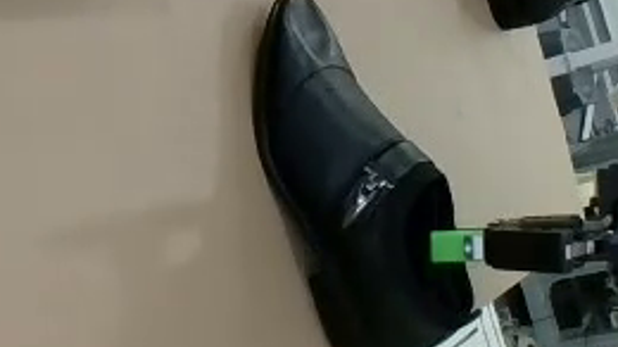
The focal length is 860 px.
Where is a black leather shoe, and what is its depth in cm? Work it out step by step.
Position in the image: (362, 196)
Edges: (281, 201), (416, 149)
Span in the image = √((416 - 281)² + (201 - 149)²) = 145 px
Real span ≈ 10.0 cm
Depth = focal length × real span / span in the image = 860 × 10.0 / 145 = 59.3 cm
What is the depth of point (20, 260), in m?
0.40
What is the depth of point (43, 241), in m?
0.42
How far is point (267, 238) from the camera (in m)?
0.57
